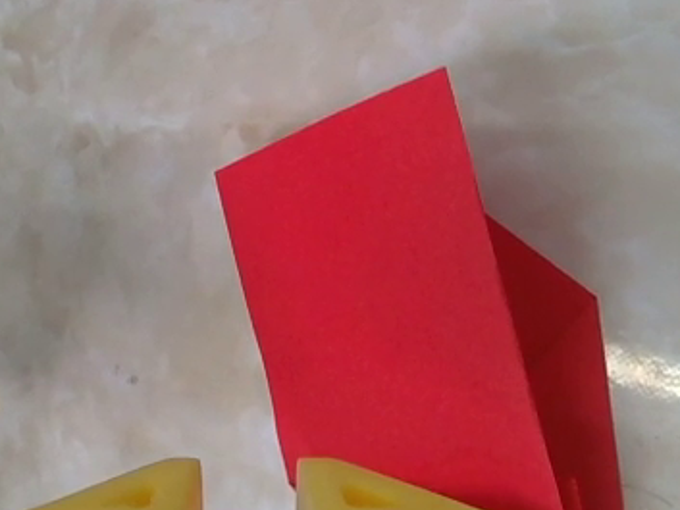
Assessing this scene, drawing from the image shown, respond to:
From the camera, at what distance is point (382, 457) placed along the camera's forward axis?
174 millimetres

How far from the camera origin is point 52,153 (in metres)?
0.33

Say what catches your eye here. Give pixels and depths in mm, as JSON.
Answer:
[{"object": "top panel", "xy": [372, 297], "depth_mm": 172}]

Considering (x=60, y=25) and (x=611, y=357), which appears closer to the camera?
(x=611, y=357)

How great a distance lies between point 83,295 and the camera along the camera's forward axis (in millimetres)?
301

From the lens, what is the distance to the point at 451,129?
0.15 m

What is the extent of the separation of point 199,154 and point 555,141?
0.426ft

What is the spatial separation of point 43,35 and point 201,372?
0.19 meters

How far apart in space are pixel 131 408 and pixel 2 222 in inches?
4.97

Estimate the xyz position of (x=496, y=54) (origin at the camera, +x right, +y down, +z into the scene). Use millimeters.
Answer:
(45, -58, 223)

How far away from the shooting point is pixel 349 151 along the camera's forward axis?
0.17 meters

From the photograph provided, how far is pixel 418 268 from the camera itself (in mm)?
163

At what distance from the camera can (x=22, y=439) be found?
0.31 meters

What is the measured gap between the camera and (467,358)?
0.16 m

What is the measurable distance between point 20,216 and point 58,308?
5.6cm

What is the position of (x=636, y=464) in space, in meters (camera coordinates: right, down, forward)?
(0.069, 0.049, 0.189)

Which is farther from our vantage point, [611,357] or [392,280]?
[611,357]

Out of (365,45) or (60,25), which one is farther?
(60,25)
